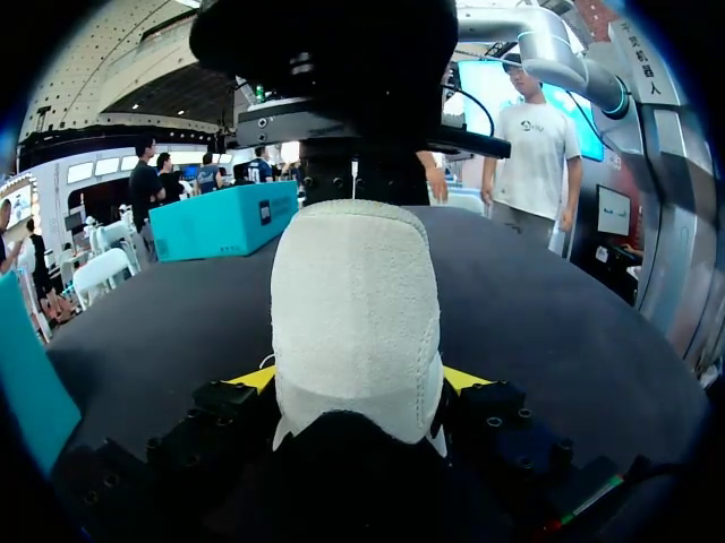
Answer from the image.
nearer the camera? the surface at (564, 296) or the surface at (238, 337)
surface at (238, 337)
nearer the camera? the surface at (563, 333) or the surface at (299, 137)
surface at (299, 137)
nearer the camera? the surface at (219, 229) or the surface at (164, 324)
surface at (164, 324)
